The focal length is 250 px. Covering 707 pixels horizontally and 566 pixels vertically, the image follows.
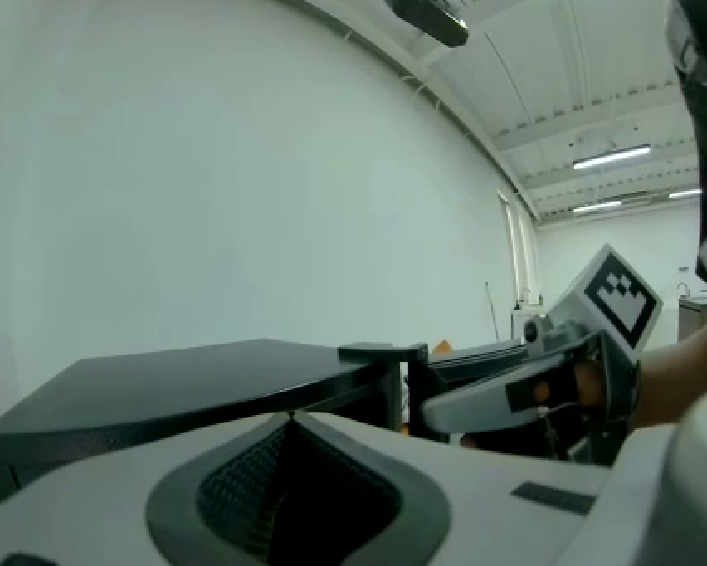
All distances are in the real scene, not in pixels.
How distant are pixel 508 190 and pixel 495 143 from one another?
3.169ft

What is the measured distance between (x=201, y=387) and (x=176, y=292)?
48.0 centimetres

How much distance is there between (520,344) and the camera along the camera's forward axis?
0.294 m

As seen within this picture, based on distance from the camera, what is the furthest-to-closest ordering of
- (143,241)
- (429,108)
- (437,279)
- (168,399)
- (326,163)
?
(429,108) > (437,279) > (326,163) > (143,241) > (168,399)

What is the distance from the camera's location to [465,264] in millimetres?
1939

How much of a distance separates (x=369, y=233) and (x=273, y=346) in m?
0.840

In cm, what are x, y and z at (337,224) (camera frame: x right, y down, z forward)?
(-5.9, -23.2, 99.3)

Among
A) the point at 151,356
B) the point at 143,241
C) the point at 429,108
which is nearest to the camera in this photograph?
the point at 151,356

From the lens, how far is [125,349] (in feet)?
1.368

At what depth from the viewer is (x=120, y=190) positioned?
43.9cm

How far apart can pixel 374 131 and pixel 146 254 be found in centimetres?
129.4

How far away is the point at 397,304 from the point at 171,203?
102.2 cm

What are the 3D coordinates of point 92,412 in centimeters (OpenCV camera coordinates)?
(-17.2, 9.0, 9.9)

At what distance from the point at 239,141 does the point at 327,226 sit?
1.449ft

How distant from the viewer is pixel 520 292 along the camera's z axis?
11.110ft

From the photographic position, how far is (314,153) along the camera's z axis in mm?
958

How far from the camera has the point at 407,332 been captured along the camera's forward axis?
125.9cm

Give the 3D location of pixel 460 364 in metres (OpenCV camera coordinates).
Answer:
(0.113, 0.082, 0.254)

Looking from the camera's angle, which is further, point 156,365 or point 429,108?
point 429,108

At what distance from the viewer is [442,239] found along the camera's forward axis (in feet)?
5.516

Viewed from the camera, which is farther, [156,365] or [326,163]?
[326,163]

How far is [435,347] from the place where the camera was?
1.457 meters

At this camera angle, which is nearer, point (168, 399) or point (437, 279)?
point (168, 399)
